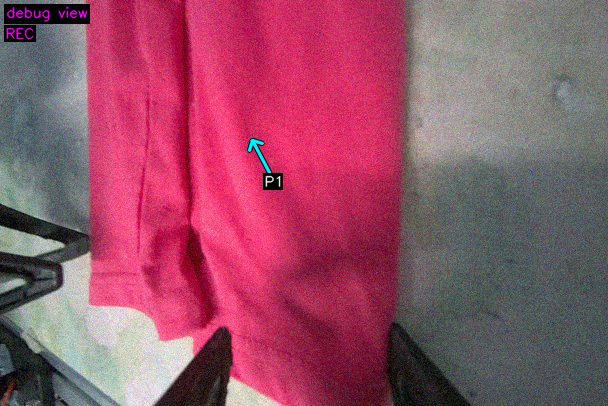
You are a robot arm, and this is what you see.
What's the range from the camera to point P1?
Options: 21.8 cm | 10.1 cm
10.1 cm
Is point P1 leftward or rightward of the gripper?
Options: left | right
left
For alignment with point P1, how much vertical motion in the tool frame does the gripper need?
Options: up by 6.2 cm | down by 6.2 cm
up by 6.2 cm
